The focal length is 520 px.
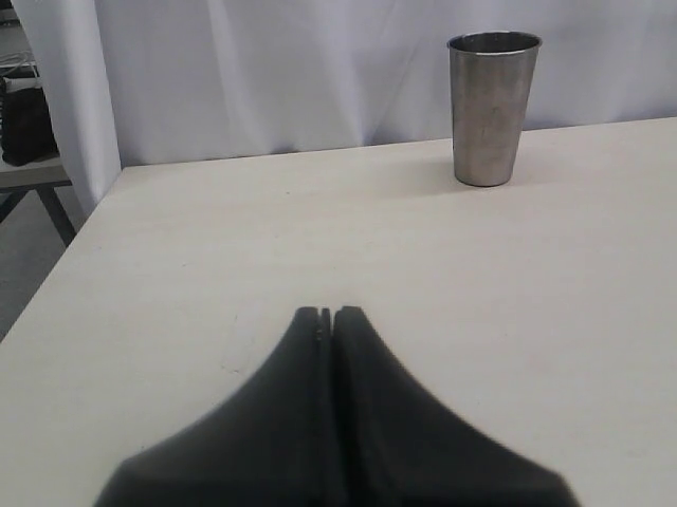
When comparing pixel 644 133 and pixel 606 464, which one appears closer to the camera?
pixel 606 464

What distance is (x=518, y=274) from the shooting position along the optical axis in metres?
0.43

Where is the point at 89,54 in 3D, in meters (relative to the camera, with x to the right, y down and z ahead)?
(-0.274, -0.194, 0.582)

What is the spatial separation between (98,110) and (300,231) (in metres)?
0.30

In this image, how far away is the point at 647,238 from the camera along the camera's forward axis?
1.510ft

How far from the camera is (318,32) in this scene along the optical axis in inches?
23.77

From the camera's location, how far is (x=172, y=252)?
19.82 inches

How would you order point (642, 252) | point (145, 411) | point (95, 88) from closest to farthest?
point (145, 411) < point (642, 252) < point (95, 88)

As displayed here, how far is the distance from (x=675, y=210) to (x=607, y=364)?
231 millimetres

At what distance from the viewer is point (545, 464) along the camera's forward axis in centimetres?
28.9

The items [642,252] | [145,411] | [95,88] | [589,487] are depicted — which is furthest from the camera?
[95,88]

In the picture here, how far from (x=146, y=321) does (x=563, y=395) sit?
1.010 ft

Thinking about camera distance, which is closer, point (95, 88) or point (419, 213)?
point (419, 213)

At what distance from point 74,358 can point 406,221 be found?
0.31 m

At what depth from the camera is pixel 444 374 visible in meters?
0.35

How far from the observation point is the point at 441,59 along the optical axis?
0.63 m

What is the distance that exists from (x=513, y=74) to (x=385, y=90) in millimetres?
193

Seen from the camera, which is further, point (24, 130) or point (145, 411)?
point (24, 130)

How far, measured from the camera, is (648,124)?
66.6 cm

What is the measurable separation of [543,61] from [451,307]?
0.40 metres

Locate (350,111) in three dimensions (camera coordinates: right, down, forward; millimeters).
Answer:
(18, -149, 658)

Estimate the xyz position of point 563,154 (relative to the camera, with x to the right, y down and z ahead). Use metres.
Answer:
(0.266, -0.087, 0.615)

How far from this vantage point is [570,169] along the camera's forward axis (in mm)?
583
